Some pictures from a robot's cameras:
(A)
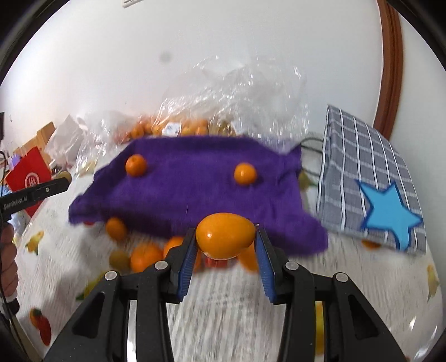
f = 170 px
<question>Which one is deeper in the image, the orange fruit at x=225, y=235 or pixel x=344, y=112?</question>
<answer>Pixel x=344, y=112.</answer>
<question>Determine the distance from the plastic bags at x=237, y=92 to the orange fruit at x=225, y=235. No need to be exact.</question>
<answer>36 cm.</answer>
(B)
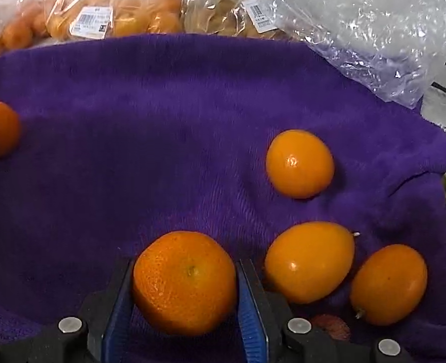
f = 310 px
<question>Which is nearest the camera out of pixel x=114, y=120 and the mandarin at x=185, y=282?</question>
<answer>The mandarin at x=185, y=282.</answer>
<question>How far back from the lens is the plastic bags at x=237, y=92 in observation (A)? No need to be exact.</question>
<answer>35 cm.</answer>
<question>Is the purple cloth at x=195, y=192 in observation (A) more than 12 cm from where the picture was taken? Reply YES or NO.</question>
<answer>YES.</answer>
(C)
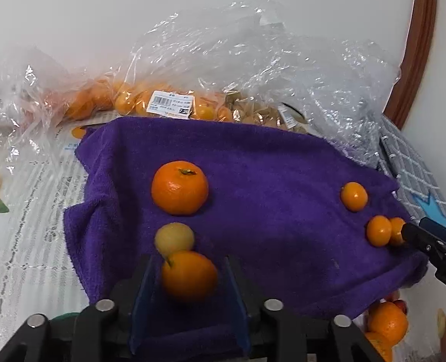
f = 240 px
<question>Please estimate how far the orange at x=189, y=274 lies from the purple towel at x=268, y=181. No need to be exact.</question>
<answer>16 cm.</answer>
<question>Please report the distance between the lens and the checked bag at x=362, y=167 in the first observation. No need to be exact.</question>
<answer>25 cm.</answer>
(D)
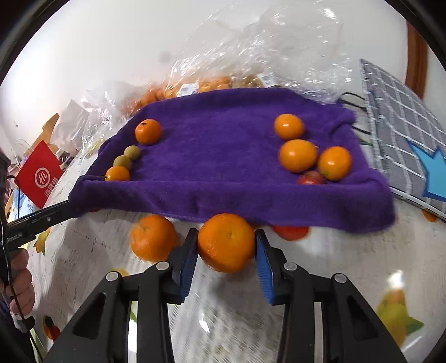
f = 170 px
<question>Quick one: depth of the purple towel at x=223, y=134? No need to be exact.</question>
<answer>22 cm.</answer>
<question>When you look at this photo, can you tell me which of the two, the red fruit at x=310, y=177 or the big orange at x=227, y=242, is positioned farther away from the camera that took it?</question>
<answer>The red fruit.</answer>
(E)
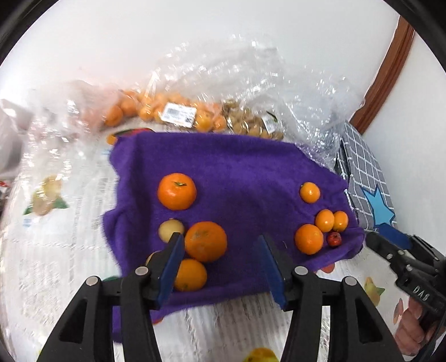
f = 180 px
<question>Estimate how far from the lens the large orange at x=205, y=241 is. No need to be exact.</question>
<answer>16 cm.</answer>
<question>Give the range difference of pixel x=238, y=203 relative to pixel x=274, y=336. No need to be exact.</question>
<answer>10 cm.</answer>
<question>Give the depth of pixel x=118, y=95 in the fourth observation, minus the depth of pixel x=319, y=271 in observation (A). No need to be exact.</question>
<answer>15 cm.</answer>
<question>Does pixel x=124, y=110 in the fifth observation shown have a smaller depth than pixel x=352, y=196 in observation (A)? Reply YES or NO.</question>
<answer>NO.</answer>
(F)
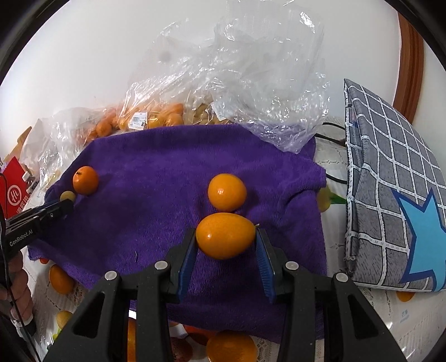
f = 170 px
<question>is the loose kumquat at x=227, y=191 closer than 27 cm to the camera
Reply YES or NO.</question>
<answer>YES.</answer>
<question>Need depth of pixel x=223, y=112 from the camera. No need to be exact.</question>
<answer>24 cm.</answer>
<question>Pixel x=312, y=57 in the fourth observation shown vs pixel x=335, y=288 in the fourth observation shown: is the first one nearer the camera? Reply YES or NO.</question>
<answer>NO.</answer>
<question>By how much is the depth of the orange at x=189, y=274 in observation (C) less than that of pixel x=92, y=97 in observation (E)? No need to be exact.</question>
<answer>10 cm.</answer>
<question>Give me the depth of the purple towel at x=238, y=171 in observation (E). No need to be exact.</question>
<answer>27 cm.</answer>
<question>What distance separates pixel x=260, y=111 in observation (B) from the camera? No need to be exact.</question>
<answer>20 cm.</answer>
